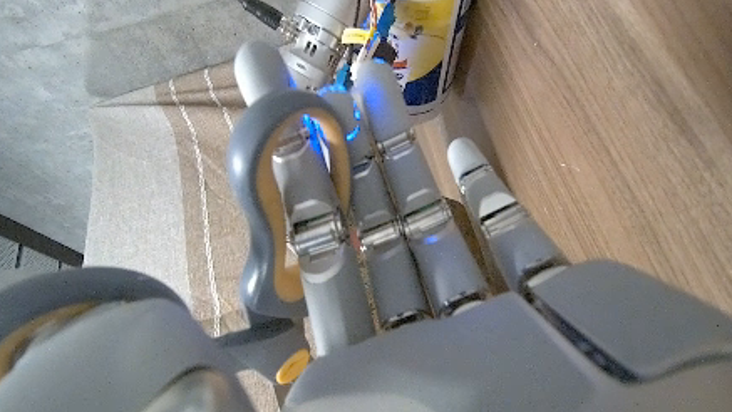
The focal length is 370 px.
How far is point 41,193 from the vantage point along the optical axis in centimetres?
139.9

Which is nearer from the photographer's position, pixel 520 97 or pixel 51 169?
pixel 520 97

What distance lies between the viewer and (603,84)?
0.246 m

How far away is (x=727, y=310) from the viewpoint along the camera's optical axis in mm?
190

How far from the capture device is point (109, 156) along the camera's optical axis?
3.303 ft

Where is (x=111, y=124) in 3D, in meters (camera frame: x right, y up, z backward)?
(-0.727, 0.211, -1.055)

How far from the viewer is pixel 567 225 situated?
1.040 feet

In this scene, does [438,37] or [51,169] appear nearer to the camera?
[438,37]

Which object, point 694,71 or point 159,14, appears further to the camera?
point 159,14

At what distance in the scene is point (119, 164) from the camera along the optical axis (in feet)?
3.251

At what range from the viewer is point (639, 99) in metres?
0.221

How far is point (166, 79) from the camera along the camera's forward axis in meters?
1.116

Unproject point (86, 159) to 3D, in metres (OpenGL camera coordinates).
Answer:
(-0.999, 0.148, -1.310)

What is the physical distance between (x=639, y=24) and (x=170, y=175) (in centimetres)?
99.9

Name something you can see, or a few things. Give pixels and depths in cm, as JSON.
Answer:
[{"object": "container", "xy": [417, 0], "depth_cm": 32.7}]

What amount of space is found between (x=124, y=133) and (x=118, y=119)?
5.7cm

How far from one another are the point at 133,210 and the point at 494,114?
893 millimetres

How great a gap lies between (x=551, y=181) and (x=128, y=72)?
1.185 metres
